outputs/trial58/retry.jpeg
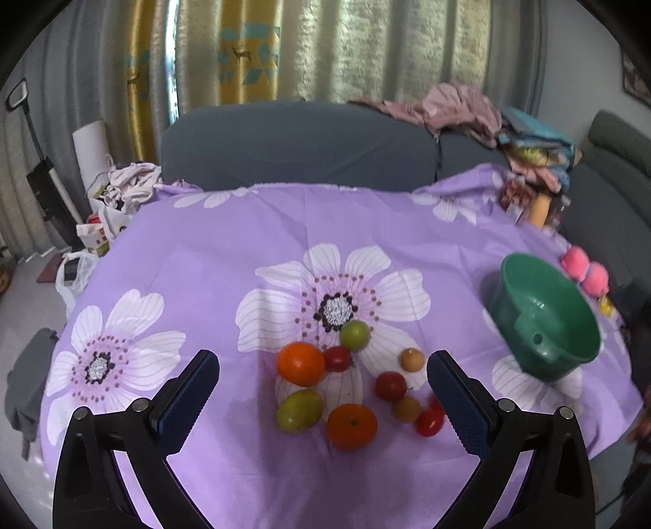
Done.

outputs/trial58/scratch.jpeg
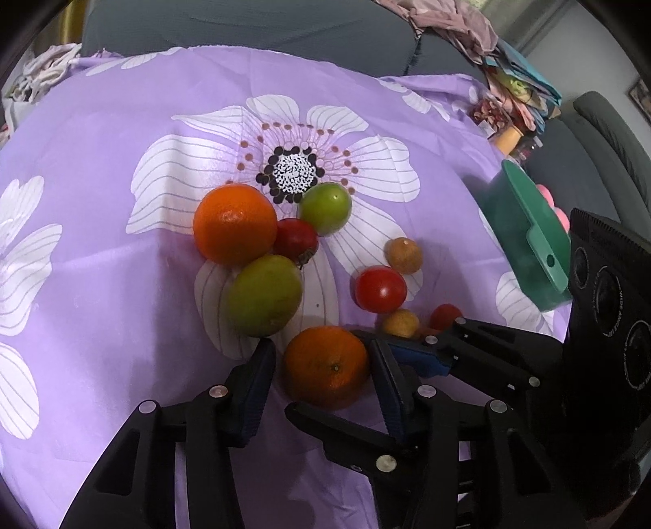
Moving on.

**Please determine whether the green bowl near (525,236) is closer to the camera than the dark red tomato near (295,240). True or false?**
False

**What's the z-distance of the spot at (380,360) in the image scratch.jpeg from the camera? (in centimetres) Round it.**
~10 centimeters

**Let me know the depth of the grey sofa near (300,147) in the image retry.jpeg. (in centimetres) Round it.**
~55 centimeters

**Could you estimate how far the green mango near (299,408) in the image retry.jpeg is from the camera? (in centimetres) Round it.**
~18 centimeters

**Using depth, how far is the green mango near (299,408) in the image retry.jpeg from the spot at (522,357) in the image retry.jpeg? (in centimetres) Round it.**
~24 centimeters

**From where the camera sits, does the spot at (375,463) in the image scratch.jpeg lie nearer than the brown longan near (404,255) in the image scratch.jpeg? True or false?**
True

